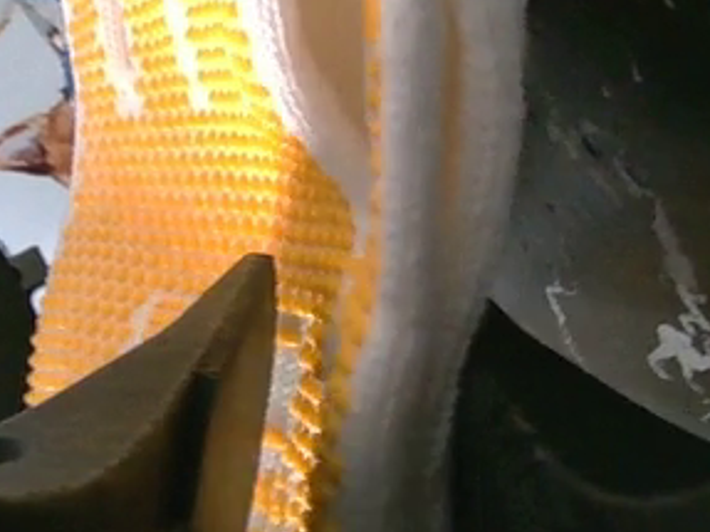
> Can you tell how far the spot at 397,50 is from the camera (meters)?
approx. 0.097 meters
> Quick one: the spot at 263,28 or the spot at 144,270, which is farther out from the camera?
the spot at 144,270
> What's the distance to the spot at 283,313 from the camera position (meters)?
approx. 0.135 meters
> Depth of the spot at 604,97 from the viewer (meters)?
approx. 0.119 meters
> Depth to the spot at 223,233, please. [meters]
approx. 0.150 meters
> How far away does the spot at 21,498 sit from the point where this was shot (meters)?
approx. 0.042 meters
